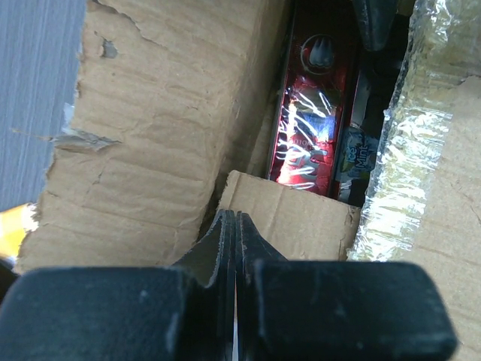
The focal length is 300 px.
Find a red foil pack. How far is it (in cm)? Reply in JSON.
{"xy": [316, 95], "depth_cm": 25.9}
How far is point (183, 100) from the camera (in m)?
0.131
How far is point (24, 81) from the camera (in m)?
0.340
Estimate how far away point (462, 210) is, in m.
0.133
